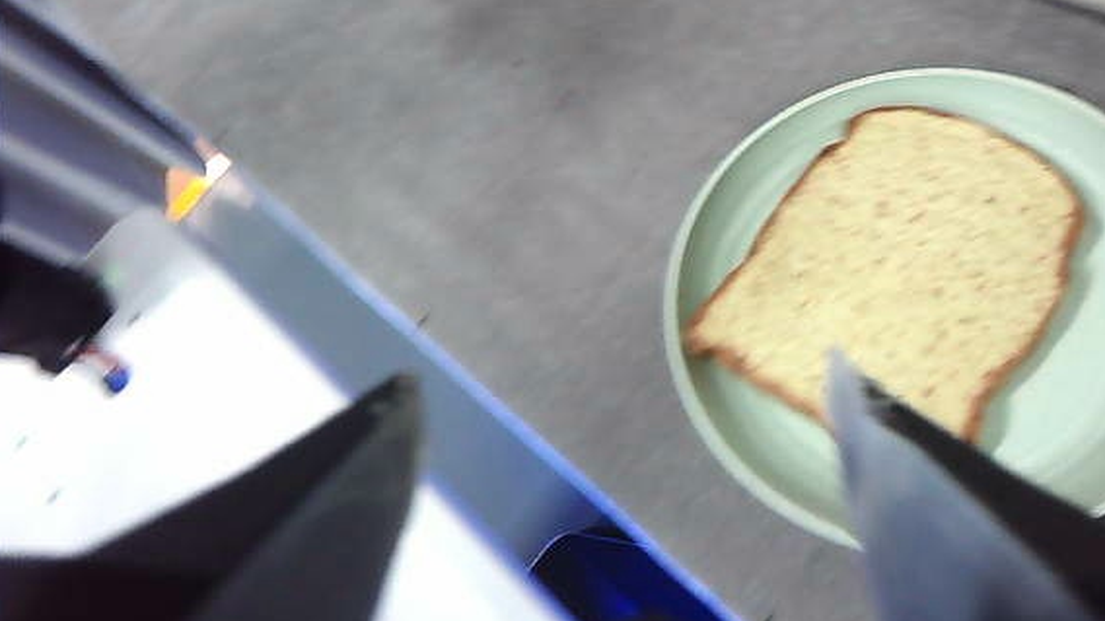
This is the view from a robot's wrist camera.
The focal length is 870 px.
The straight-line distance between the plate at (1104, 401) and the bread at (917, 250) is 0.084 metres.
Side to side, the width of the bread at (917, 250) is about 0.111 metres.
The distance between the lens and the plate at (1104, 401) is 0.318 metres.
